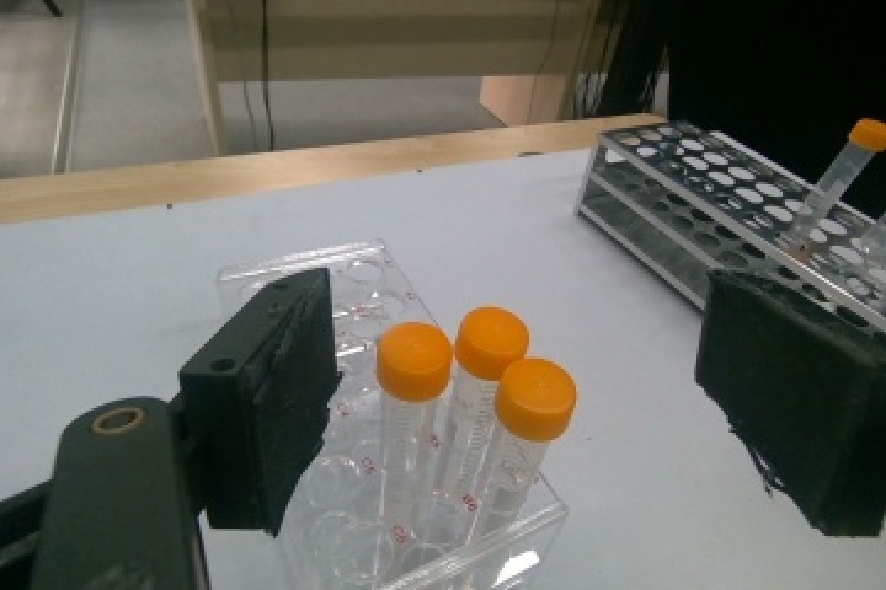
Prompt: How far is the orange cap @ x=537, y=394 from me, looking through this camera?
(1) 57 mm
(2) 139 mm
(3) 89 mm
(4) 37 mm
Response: 2

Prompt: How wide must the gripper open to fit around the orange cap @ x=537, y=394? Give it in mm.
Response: 19 mm

